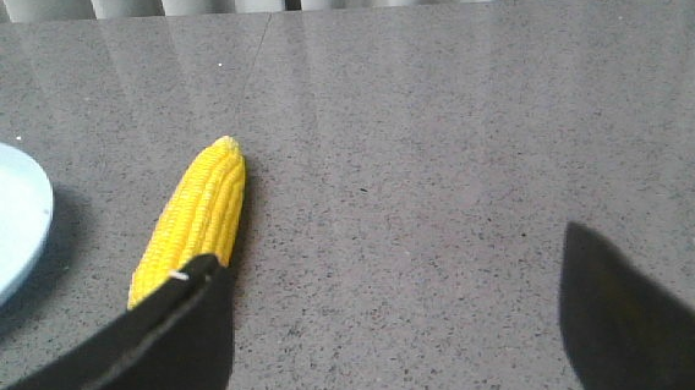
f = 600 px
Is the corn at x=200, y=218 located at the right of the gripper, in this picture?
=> no
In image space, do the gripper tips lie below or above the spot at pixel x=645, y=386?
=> The gripper tips appear above the spot at pixel x=645, y=386 in the photo.
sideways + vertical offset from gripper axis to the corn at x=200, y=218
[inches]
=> Move the gripper 4.8 inches left and 4.6 inches down.
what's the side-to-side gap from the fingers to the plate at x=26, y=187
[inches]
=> My estimate is 11.0 inches left.
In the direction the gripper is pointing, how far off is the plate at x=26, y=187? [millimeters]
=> The plate at x=26, y=187 is 315 millimeters ahead.
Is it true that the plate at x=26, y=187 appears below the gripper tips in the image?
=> No.
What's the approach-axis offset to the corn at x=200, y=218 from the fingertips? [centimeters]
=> Around 23.8 centimeters forward.
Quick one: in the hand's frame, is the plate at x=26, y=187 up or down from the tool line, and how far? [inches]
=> Shift 5.2 inches down.
